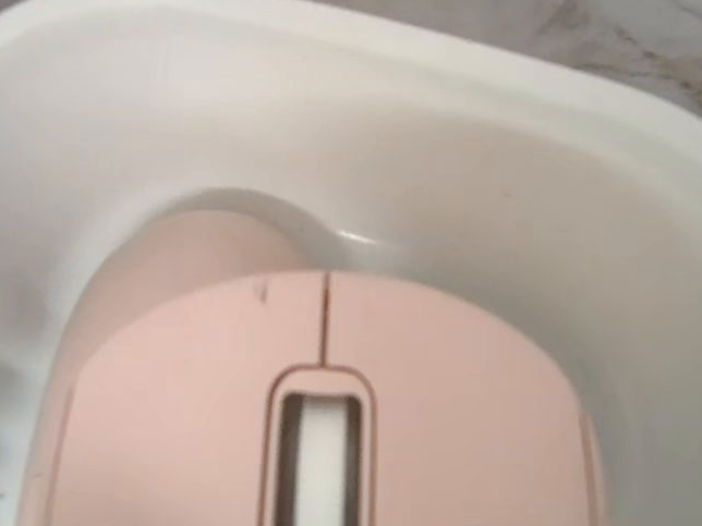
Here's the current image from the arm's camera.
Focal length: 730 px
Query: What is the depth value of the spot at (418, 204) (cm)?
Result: 15.3cm
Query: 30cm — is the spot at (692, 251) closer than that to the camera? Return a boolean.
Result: true
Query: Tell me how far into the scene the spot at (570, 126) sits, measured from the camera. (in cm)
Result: 11.8cm
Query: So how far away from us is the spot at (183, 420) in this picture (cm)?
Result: 7.0cm
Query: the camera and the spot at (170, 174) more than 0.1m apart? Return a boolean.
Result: true
